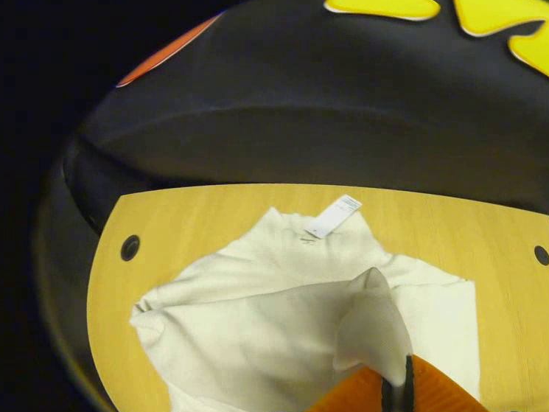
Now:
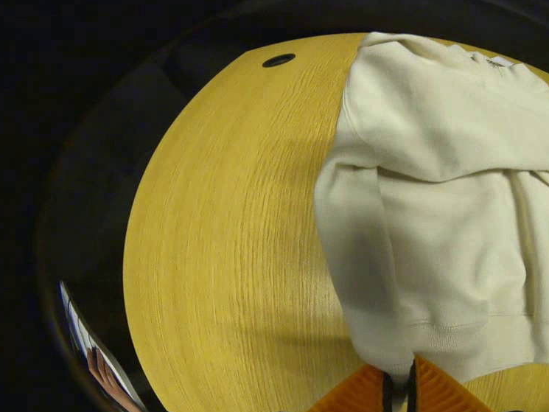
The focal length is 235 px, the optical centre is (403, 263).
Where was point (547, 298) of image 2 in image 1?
out of view
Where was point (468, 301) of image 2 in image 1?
out of view
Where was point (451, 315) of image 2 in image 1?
out of view
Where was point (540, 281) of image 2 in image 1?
out of view
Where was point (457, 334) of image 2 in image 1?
out of view
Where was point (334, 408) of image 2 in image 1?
on the gripper
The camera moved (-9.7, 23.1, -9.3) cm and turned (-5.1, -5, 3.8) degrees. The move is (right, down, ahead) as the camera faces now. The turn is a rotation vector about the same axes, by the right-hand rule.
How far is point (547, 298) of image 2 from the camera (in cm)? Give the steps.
Same point in image 1: out of view, so can't triangulate
Depth ≈ 15.7 cm
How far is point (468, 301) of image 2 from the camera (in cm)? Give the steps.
Same point in image 1: out of view, so can't triangulate
Depth ≈ 14.6 cm
